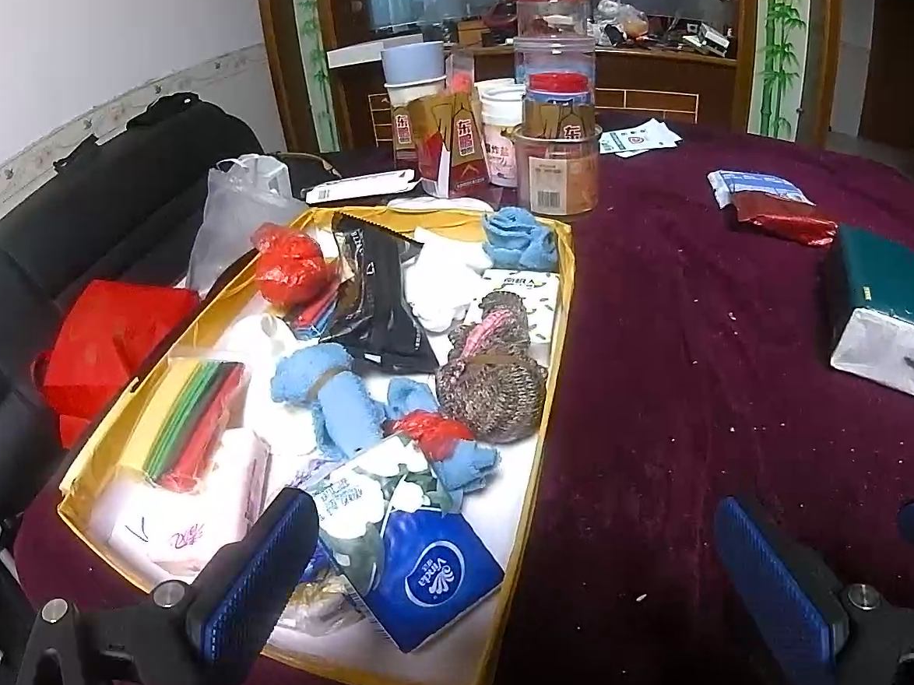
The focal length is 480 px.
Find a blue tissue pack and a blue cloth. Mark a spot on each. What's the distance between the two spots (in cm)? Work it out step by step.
Blue tissue pack: pixel (430, 575), depth ≈ 15.9 cm
Blue cloth: pixel (519, 237), depth ≈ 31.8 cm
Gap in the image plane ≈ 16.3 cm
Depth gap = 31.8 - 15.9 = 15.9 cm
Distance = √(gap in the image plane² + depth gap²) = √(16.3² + 15.9²) = 22.8 cm
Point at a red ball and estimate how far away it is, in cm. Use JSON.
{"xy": [290, 268], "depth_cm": 28.2}
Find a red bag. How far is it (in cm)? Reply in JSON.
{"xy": [110, 346], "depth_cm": 56.2}
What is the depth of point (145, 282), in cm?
86.0
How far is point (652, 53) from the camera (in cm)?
103.2
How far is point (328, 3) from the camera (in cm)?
111.0
